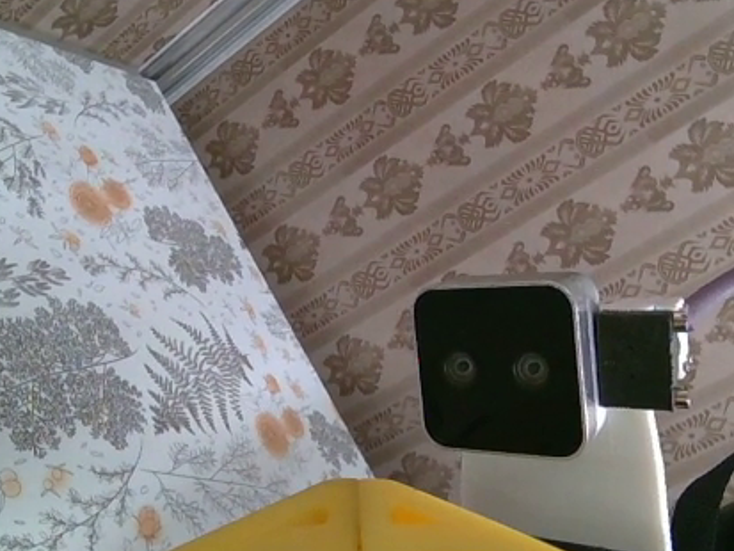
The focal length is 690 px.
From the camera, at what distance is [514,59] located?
0.68 m

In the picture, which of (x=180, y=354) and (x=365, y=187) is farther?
(x=365, y=187)

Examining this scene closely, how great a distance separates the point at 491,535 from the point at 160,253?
54.0 cm

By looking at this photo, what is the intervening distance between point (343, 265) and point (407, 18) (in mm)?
268

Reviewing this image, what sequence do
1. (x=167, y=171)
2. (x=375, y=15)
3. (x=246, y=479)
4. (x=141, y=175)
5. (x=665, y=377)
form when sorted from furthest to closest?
(x=375, y=15) → (x=167, y=171) → (x=141, y=175) → (x=246, y=479) → (x=665, y=377)

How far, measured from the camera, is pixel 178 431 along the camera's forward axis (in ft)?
1.57

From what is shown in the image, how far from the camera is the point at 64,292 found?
0.46 meters

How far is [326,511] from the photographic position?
82 millimetres

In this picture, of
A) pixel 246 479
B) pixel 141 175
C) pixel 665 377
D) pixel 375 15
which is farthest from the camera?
pixel 375 15

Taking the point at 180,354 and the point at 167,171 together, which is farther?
the point at 167,171

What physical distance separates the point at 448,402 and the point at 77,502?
0.944ft

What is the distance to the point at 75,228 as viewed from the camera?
0.50 meters

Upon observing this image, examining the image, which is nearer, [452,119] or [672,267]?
[672,267]

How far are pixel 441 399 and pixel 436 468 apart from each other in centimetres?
58.0

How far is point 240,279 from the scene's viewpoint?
677 millimetres

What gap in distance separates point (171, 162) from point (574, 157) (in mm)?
397

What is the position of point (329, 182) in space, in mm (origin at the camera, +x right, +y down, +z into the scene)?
(-41, -102, 751)

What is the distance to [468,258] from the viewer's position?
2.316ft

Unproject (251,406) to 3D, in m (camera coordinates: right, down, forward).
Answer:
(-0.096, 0.108, 0.576)

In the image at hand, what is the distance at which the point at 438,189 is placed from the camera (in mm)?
714

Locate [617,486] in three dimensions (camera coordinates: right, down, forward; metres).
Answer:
(0.061, 0.051, 0.171)

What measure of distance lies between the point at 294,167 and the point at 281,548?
0.71 meters

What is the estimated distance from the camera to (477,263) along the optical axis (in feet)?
2.31
